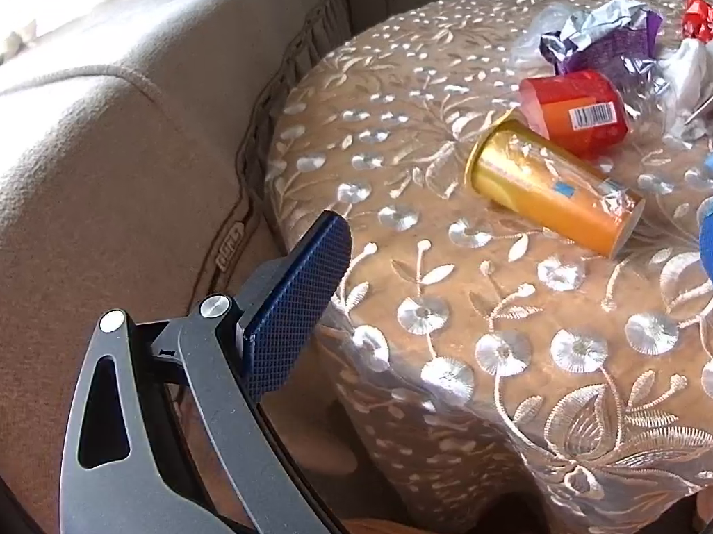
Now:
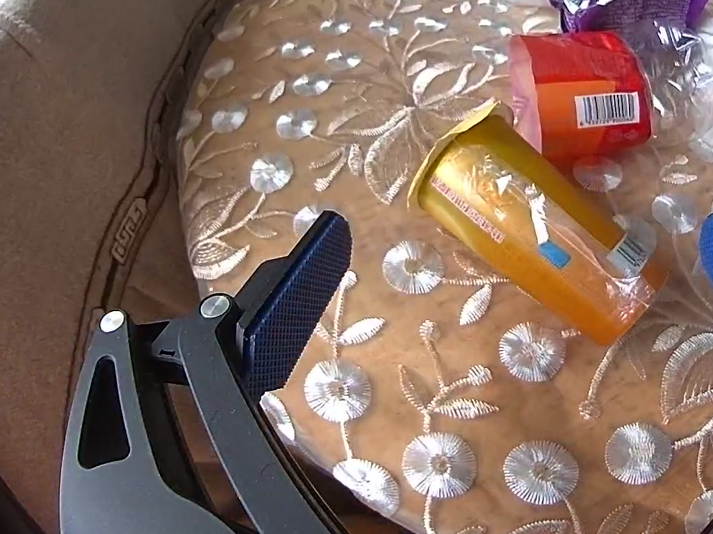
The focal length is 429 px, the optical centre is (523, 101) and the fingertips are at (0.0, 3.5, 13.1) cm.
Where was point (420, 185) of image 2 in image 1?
[472, 165]
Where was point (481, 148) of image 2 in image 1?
[509, 131]
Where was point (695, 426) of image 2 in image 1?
[693, 313]
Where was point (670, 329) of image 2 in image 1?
[662, 251]
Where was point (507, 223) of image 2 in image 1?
[533, 176]
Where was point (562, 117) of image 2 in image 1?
[562, 124]
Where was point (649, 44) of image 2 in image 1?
[619, 72]
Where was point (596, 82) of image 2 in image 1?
[582, 99]
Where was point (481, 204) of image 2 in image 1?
[515, 168]
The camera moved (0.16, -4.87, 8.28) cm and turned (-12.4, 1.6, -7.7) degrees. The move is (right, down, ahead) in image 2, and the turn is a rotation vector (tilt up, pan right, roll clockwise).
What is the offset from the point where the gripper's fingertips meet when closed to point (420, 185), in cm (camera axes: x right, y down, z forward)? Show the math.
Same point in image 1: (472, 165)
Lens distortion: small
Corrected for the turn = (472, 165) rotated by (12.4, -1.6, 7.7) degrees = (458, 64)
Parallax in y = 64 - 185 = -121 px
Pixels from centre = 64 - 101 = -37 px
Depth = (focal length × move down - pixels from centre × move ahead) / parallax = (429 × (-4.87) - (-37) × 8.28) / (-121) = (-2089.23 - (-306.36)) / (-121) = -1782.87 / (-121) = 14.7 cm
Right of the camera = (x - centre x) × depth / focal length = (420 - 523) × 14.7 / 429 = -3.5 cm
Down from the camera = (y - centre y) × depth / focal length = (185 - 101) × 14.7 / 429 = 2.9 cm
Offset = (right, down, depth) - fingertips = (-3.5, 2.9, 14.7) - (0.0, 3.5, 13.1) = (-3.5, -0.6, 1.6) cm
Between the fingers? no
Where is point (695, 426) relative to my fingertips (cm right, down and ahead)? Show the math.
Same point in image 1: (693, 313)
Lens distortion: too large to triangulate
Depth ≈ 11.4 cm
Right of the camera ≈ 6.3 cm
Down from the camera ≈ 12.0 cm
Offset = (right, down, depth) - fingertips = (6.3, 12.0, 11.4) - (0.0, 3.5, 13.1) = (6.3, 8.5, -1.7) cm
Between the fingers? no
